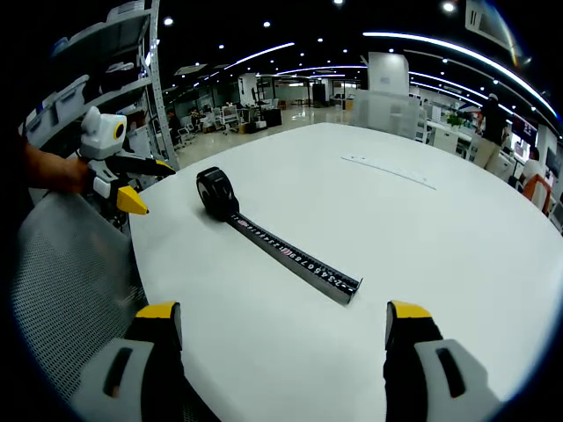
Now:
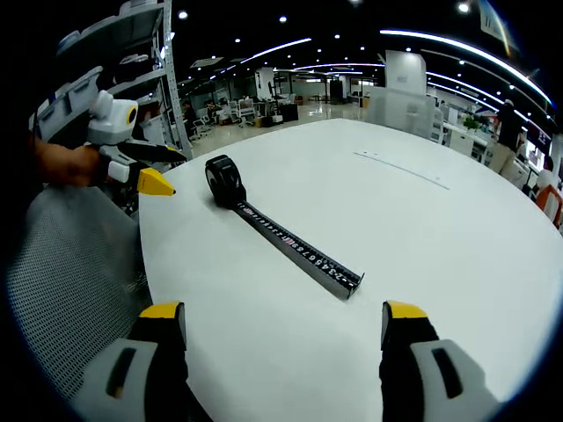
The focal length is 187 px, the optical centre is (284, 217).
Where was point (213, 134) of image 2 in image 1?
[197, 141]
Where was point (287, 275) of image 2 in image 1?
[286, 285]
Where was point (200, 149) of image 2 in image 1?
[185, 157]
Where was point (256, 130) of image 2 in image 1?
[241, 137]
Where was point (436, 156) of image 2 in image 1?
[423, 157]
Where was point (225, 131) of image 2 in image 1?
[209, 138]
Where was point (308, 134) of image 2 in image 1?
[294, 141]
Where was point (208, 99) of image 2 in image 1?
[191, 107]
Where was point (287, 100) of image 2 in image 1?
[270, 105]
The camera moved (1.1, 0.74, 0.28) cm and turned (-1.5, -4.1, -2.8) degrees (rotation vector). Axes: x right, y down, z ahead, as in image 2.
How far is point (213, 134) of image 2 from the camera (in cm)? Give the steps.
Match in image 1: (197, 141)
Lens distortion: too large to triangulate
Depth ≈ 443.3 cm
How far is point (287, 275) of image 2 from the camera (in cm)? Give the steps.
Match in image 1: (286, 285)
Lens distortion: small
Corrected for the turn = (286, 285) rotated by (1.5, 4.1, 2.8) degrees = (296, 280)
Parallax in x = 296 - 287 = 9 px, too small to triangulate
Depth ≈ 21.0 cm
